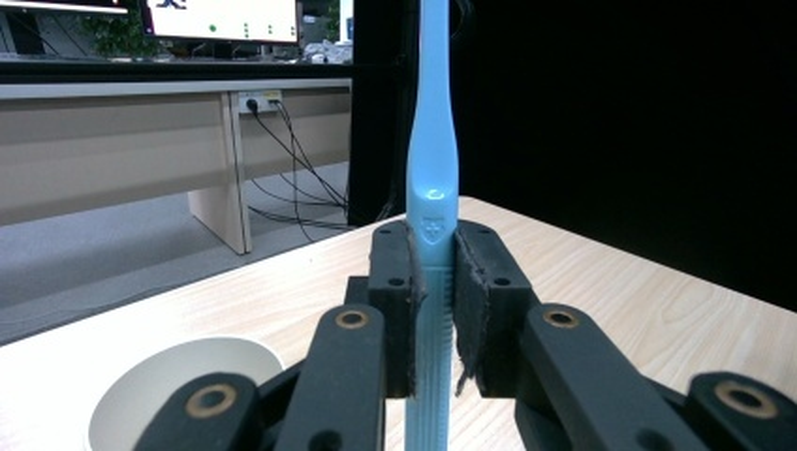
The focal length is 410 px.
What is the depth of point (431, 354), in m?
0.100
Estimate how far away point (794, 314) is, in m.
0.406
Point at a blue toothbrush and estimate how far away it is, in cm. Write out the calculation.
Pixel: (433, 166)
Edges: (408, 225), (455, 225)
Size in the image = 455 - 408 = 47 px
True size ~ 1.1 cm
Distance from the camera = focal length * true size / size in the image = 410 * 1.1 / 47 = 9.6 cm
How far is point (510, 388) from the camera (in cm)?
7.8
